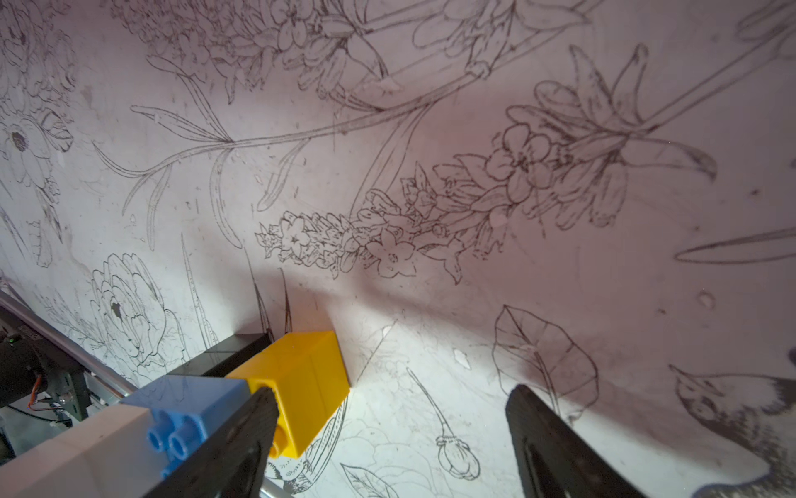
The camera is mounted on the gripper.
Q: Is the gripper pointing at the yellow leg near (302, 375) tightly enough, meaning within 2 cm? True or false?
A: false
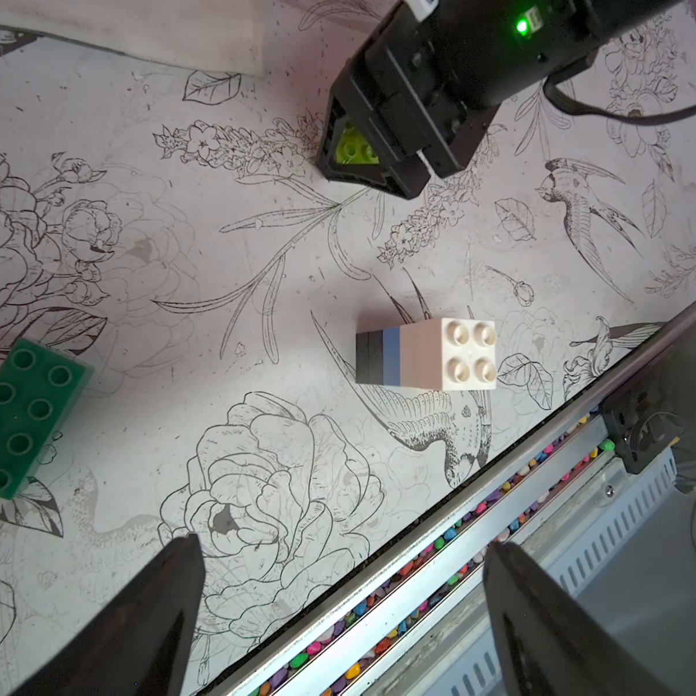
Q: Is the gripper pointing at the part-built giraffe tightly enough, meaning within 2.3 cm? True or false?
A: false
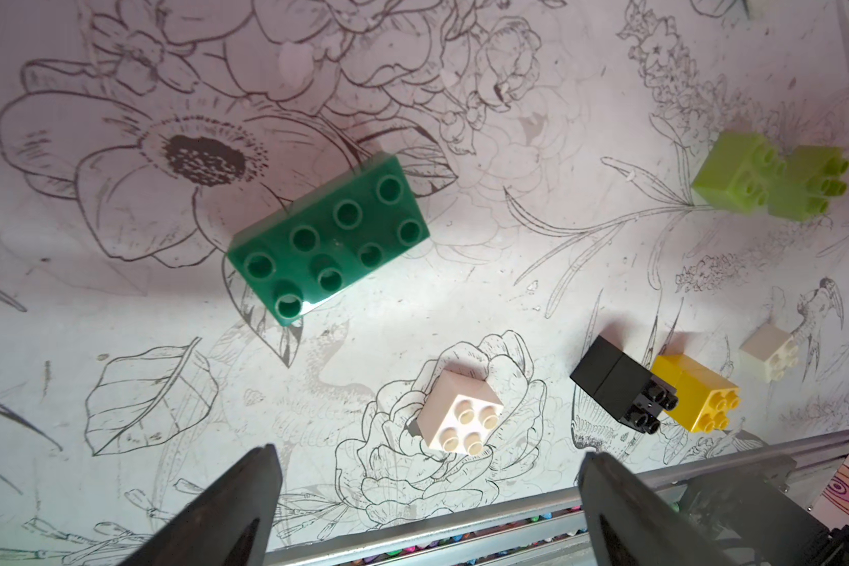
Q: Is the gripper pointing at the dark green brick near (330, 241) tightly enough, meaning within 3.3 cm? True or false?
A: false
